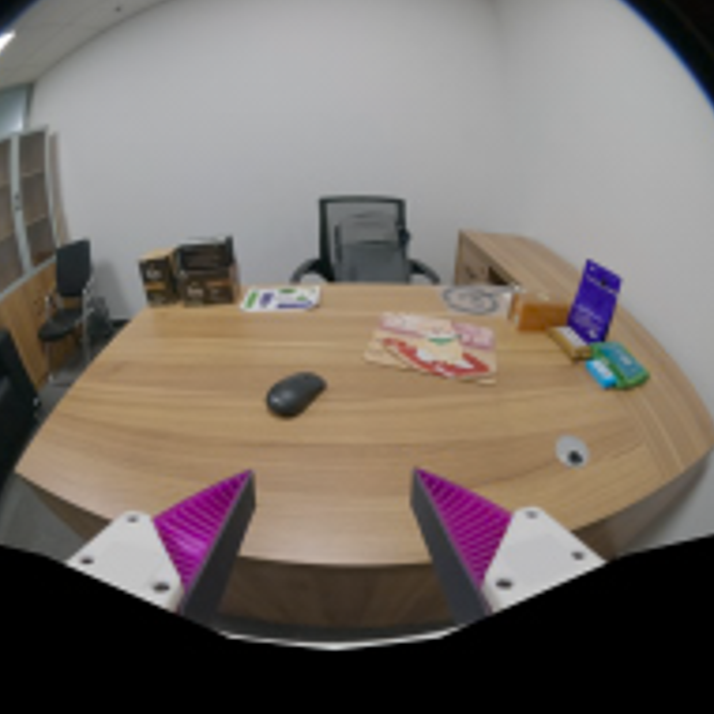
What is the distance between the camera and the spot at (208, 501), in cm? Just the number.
11.9
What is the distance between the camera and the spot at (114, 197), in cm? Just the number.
156.2
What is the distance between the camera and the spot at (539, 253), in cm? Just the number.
131.2
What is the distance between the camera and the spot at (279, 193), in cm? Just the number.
172.9
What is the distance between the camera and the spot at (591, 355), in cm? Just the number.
62.0
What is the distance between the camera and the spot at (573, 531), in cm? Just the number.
31.7
